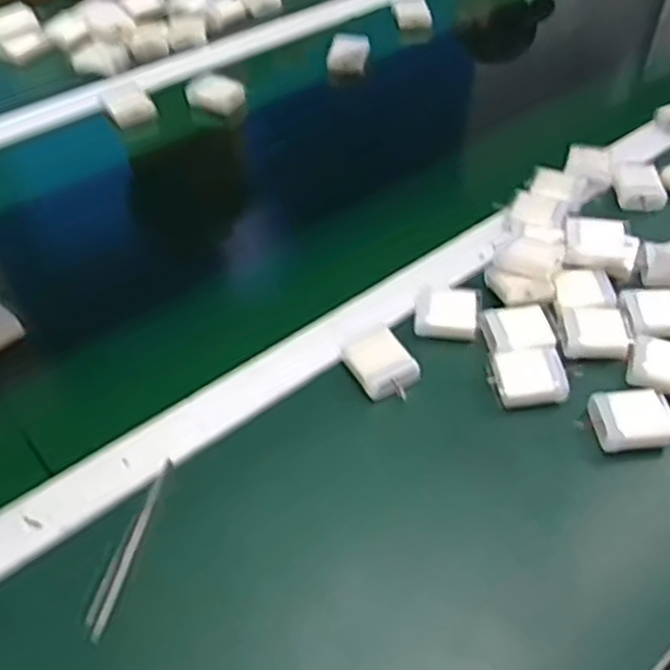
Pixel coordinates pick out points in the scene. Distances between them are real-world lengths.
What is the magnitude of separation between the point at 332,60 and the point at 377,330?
18.19 inches

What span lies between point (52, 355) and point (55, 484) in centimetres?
214.5

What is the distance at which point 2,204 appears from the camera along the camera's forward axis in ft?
7.211

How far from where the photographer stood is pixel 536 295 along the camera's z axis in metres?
0.556

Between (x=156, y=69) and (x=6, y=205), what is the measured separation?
156.3 centimetres

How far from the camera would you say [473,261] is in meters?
0.614

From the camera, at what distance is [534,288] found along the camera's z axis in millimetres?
558

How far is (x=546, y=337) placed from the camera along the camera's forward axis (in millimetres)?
535

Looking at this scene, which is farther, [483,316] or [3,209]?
[3,209]

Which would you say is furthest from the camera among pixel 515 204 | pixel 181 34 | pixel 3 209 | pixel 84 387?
pixel 84 387

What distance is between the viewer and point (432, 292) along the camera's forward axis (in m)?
0.570

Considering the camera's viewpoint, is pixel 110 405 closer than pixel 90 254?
No

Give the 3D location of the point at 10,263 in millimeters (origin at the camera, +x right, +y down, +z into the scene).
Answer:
(-942, -205, 2264)

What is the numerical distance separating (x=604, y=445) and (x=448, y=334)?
14.2 centimetres

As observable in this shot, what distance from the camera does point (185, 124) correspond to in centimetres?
83.5

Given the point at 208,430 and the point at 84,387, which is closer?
the point at 208,430

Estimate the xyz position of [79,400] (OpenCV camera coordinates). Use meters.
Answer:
(-0.911, 0.243, 2.730)

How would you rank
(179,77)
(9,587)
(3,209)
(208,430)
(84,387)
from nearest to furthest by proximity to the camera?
1. (9,587)
2. (208,430)
3. (179,77)
4. (3,209)
5. (84,387)

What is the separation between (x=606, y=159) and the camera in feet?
2.247

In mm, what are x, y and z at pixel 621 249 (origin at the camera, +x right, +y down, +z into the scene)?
(234, -70, 579)

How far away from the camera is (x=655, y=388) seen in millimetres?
507

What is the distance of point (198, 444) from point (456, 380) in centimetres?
18.7

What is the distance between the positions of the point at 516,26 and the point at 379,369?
152.0 cm
